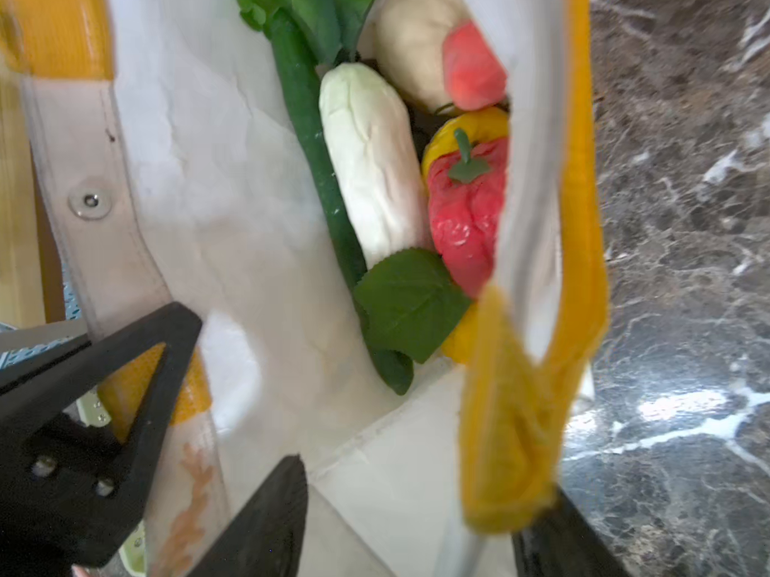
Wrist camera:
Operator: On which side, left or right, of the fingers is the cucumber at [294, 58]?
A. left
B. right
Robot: A.
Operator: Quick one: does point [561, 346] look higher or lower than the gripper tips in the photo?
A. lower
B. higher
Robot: B.
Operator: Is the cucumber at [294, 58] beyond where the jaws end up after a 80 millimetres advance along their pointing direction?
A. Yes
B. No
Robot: A.
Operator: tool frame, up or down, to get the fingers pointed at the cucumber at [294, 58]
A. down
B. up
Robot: B.
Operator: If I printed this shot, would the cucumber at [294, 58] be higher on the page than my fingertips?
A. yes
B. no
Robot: A.
